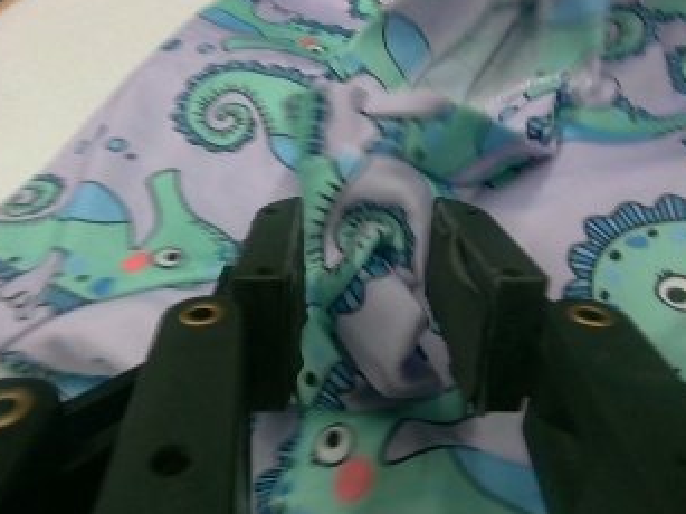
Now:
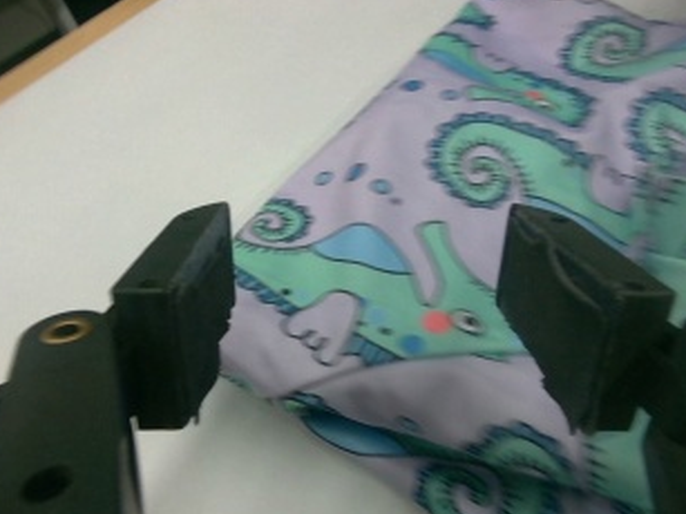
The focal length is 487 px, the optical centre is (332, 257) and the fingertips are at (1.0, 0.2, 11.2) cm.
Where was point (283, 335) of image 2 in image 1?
out of view
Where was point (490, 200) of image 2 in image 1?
[233, 143]
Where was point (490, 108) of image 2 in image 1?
[246, 56]
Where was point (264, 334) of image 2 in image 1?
out of view
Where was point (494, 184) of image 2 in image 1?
[239, 128]
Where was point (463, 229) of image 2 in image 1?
[200, 174]
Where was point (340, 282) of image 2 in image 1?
[57, 240]
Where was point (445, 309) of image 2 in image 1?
[151, 249]
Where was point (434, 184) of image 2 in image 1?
[176, 135]
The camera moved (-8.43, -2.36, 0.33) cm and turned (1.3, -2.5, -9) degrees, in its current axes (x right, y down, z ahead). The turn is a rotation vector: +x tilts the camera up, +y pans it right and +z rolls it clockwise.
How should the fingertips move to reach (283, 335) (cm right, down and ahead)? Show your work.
Match in image 1: out of view, so can't triangulate
Estimated depth ~ 14.9 cm
Right of the camera = (x - centre x) * depth / focal length = (283 - 332) * 14.9 / 487 = -1.5 cm
Down from the camera = (y - centre y) * depth / focal length = (335 - 257) * 14.9 / 487 = 2.4 cm
From the fingertips = (right, down, depth) - fingertips = (-1.5, 2.4, 14.9) - (1.0, 0.2, 11.2) = (-2.5, 2.2, 3.7) cm
Is that point where the fingertips would close? no
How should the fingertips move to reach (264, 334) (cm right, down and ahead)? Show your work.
Match in image 1: out of view, so can't triangulate
Estimated depth ~ 15.0 cm
Right of the camera = (x - centre x) * depth / focal length = (264 - 332) * 15.0 / 487 = -2.1 cm
Down from the camera = (y - centre y) * depth / focal length = (334 - 257) * 15.0 / 487 = 2.4 cm
From the fingertips = (right, down, depth) - fingertips = (-2.1, 2.4, 15.0) - (1.0, 0.2, 11.2) = (-3.1, 2.2, 3.8) cm
Is that point where the fingertips would close? no
